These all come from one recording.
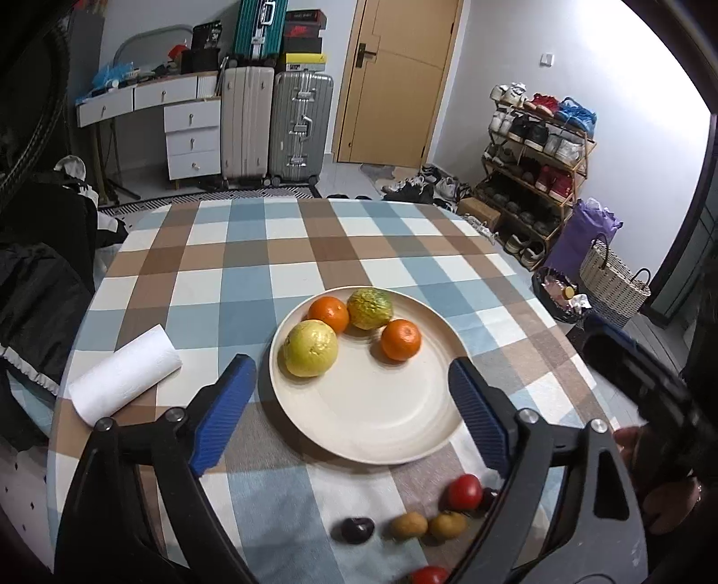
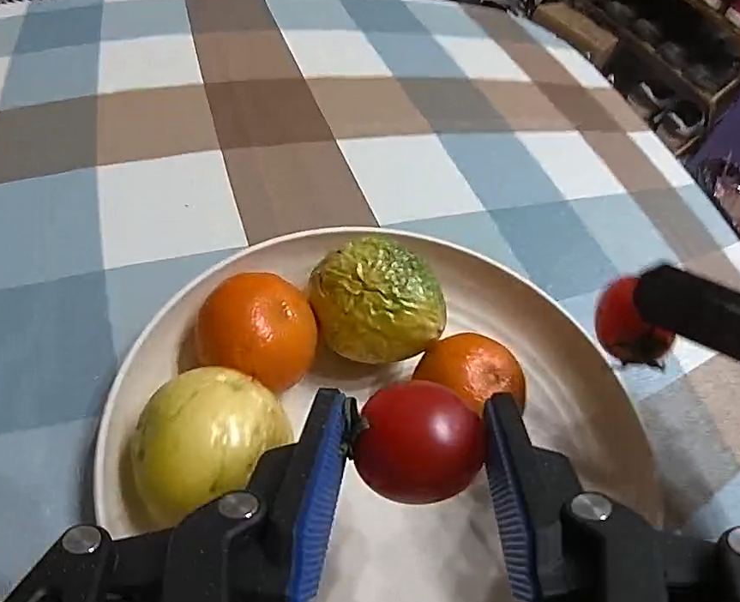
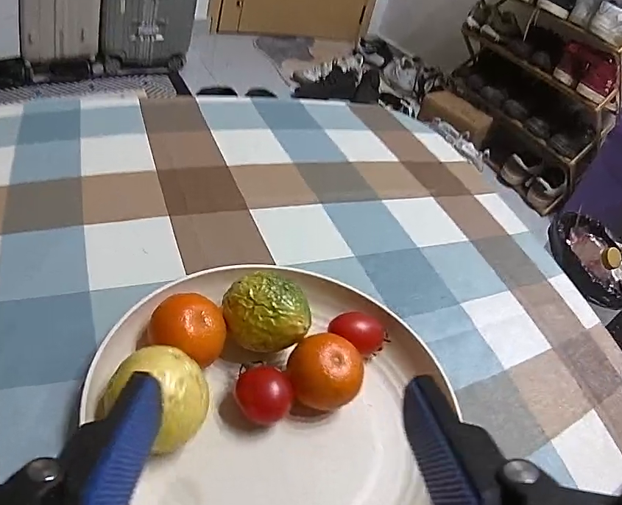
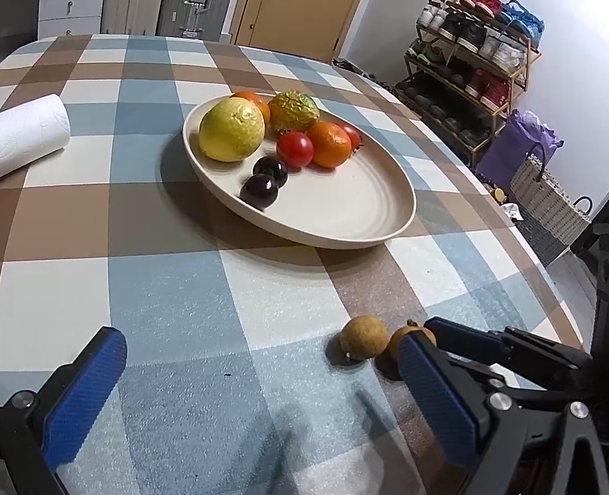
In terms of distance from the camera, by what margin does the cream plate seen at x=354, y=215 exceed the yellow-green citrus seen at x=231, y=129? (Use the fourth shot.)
53 mm.
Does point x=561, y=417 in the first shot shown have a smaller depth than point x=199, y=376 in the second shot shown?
No.
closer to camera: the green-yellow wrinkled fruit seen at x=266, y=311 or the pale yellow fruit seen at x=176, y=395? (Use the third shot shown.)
The pale yellow fruit.
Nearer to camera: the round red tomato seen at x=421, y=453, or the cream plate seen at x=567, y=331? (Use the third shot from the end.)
The round red tomato.
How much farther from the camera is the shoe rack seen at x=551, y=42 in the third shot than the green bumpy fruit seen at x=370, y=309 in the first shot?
1258 mm.
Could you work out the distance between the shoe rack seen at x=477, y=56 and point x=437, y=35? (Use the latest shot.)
309 mm.
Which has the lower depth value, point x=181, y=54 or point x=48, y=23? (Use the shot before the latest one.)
Point x=48, y=23.
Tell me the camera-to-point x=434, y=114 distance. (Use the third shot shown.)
1888 mm.
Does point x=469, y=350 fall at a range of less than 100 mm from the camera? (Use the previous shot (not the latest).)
No.
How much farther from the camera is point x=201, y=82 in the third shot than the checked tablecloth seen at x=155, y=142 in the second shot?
1558 mm.
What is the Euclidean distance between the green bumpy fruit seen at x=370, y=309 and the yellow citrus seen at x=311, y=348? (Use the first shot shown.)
94 mm.
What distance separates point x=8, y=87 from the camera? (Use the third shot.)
1519 mm.
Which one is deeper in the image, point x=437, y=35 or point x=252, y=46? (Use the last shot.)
Point x=252, y=46.
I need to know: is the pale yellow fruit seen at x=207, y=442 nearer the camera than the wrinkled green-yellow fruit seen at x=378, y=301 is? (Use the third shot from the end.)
Yes.
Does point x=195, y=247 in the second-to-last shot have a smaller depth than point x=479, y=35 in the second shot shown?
Yes.
